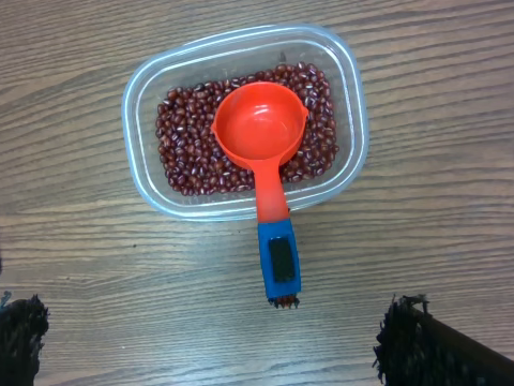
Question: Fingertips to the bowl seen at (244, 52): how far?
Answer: It measures 19 cm.

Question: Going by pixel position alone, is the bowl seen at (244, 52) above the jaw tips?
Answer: Yes.

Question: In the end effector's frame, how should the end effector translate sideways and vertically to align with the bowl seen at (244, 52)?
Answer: The sideways and vertical offset from the gripper's axis to the bowl seen at (244, 52) is 2 cm right and 6 cm up.

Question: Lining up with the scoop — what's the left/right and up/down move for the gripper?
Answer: 3 cm right and 1 cm up to line up with the scoop.

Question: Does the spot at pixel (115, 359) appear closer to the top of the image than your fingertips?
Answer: No.

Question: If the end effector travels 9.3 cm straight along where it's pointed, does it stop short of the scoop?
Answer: yes

